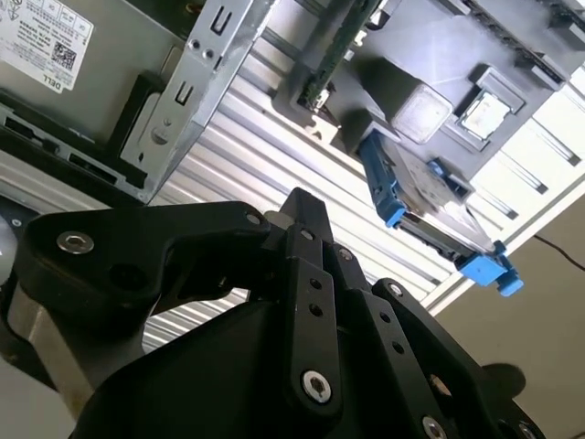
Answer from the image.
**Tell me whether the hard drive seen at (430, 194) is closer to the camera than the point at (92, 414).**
no

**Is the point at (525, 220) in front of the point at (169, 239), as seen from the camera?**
no

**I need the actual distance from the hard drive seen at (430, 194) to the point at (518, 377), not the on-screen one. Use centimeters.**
218 cm

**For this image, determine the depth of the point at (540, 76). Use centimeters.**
30 cm

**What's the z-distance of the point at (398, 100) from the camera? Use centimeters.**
22 cm

